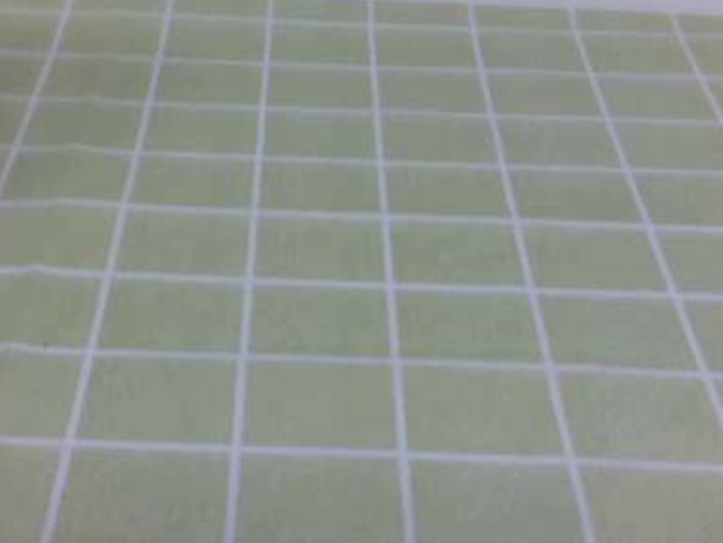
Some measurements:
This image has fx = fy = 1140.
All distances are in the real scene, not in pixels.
Q: Tell me the distance between the spot at x=539, y=431 and the spot at x=86, y=488. Roughly is fine.
A: 14 cm.
Q: What's the distance from my viewpoint to the spot at x=405, y=257? Roughly is fine.
A: 44 cm.
Q: Is the distance from the camera to the spot at x=484, y=152 smaller than the distance from the camera to the spot at x=564, y=471? (Y/N)
A: N.
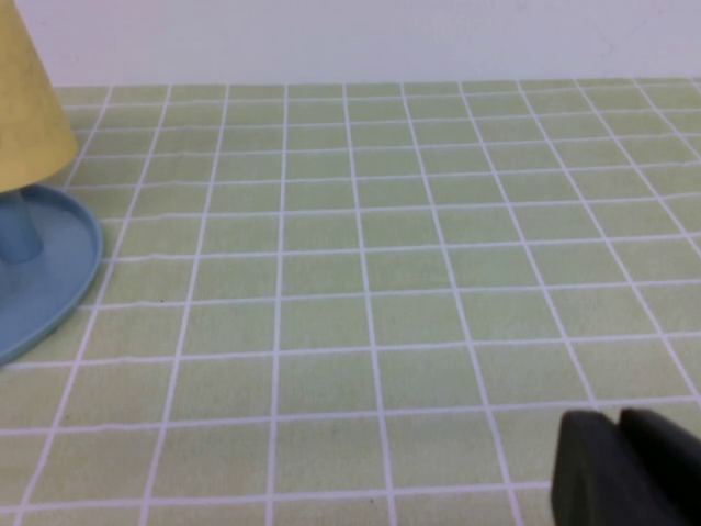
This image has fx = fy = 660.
Q: Tell me the distance between the spot at x=519, y=288 and the spot at x=151, y=78. Roughly is fine.
A: 38 cm.
Q: What's the distance from my viewpoint to the spot at x=536, y=28? Roughly is fine.
A: 57 cm.
Q: Is the distance from the camera to the spot at x=151, y=78 smaller than the distance from the camera to the spot at x=372, y=263? (Y/N)
A: N.
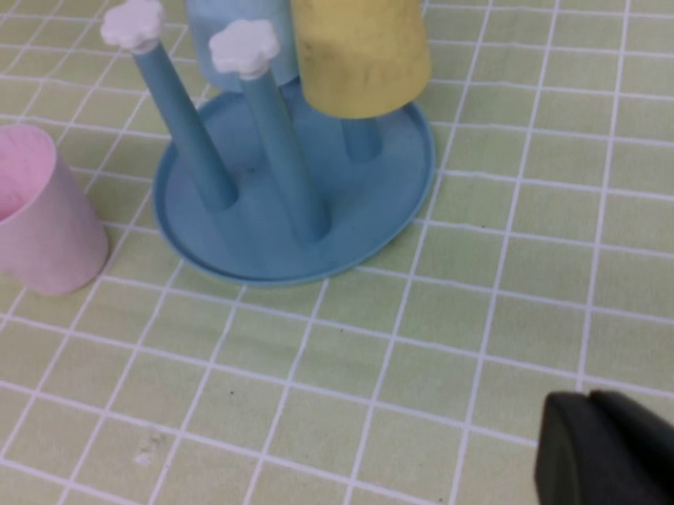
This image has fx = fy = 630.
Q: Tell me the distance between the spot at x=248, y=198 and the spot at x=248, y=489. Roughly is fine.
A: 20 cm.
Q: What's the distance from my viewpoint to the spot at x=248, y=198? Roughly is fine.
A: 45 cm.
Q: Is the distance from the camera to the spot at x=500, y=303 smaller than the distance from the camera to the spot at x=184, y=237? (Y/N)
A: Y.
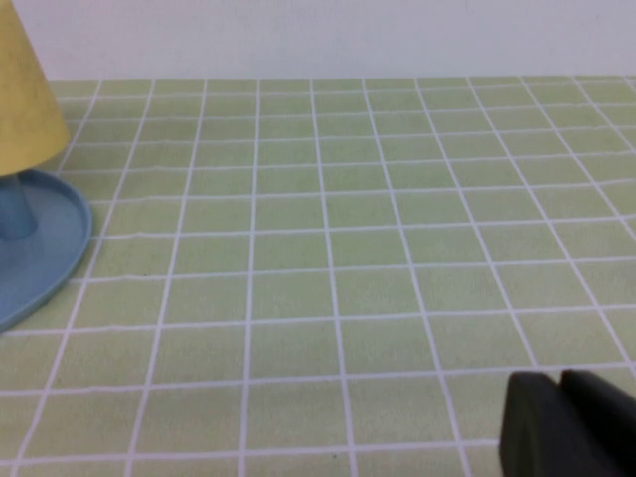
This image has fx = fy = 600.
Q: Tell me the distance between the spot at x=190, y=462 and the spot at x=146, y=197. Roughly is fine.
A: 22 cm.
Q: What's the distance from my viewpoint to the spot at x=83, y=326? Roughly is fine.
A: 35 cm.
Q: Is the distance from the camera to the spot at x=190, y=462 smaller than the distance from the camera to the spot at x=90, y=227? (Y/N)
A: Y.
